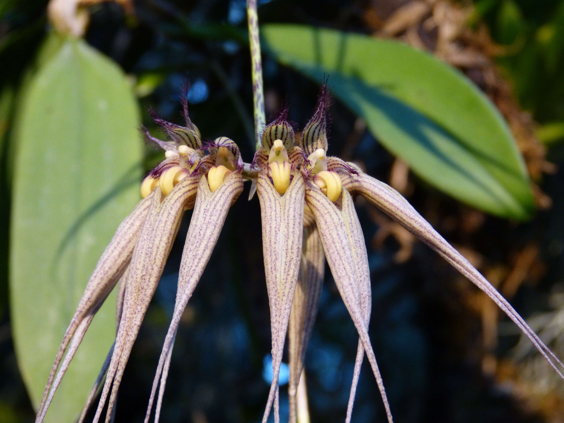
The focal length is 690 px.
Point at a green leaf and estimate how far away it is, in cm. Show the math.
Pixel: (417, 113)
Edge pixels: (268, 25), (532, 196)
Span in pixels = √((532 − 268)² + (196 − 25)²) = 315 px
True span ≈ 12.3 cm
Depth = focal length × true span ÷ span in pixels = 690 × 12.3 ÷ 315 = 26.9 cm
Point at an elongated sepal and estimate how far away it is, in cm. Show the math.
Pixel: (316, 127)
Edge pixels: (308, 155), (325, 85)
Span in pixels = √((325 − 308)² + (155 − 85)²) = 72 px
True span ≈ 1.7 cm
Depth = focal length × true span ÷ span in pixels = 690 × 1.7 ÷ 72 = 16.3 cm
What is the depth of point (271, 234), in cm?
14.5
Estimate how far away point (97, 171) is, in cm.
24.6
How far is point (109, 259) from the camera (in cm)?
15.2
